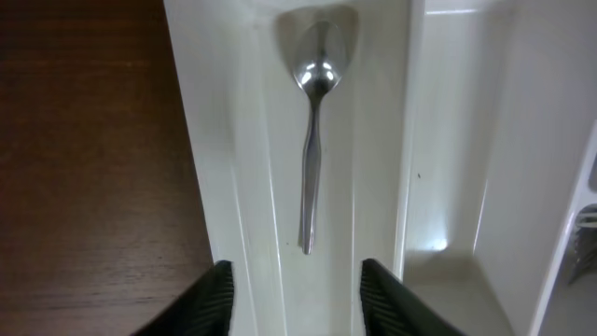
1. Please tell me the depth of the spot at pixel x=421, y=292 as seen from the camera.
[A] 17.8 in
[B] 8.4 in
B
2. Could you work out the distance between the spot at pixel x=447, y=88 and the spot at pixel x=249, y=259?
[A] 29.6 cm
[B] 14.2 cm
B
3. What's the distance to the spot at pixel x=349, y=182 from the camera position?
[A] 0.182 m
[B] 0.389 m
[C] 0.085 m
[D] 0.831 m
A
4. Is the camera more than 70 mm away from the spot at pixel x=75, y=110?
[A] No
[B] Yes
B
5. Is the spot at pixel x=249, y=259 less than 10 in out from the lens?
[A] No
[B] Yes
B
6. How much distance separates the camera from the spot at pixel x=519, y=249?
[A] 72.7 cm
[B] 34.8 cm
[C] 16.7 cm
C
